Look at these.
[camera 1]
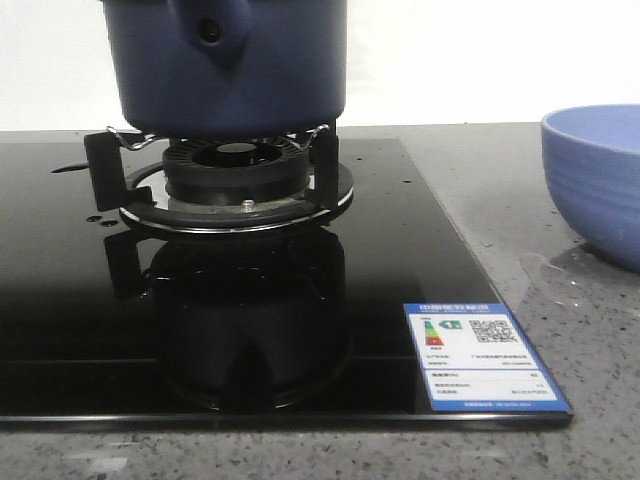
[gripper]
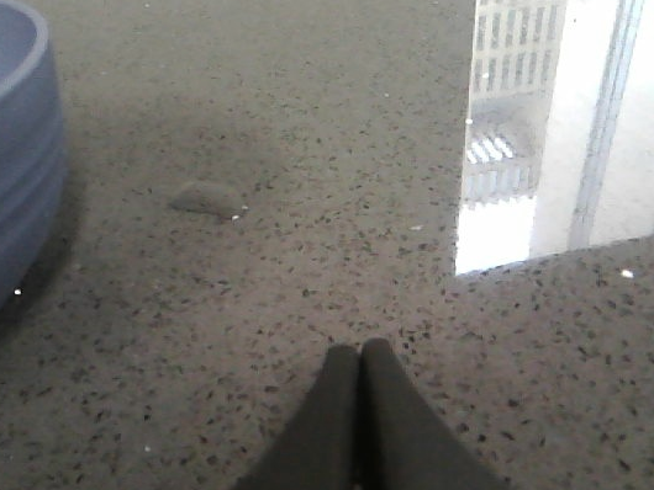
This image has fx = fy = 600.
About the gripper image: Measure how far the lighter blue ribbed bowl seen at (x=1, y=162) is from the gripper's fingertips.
The straight-line distance between the gripper tips and the lighter blue ribbed bowl seen at (x=1, y=162) is 9.5 centimetres.
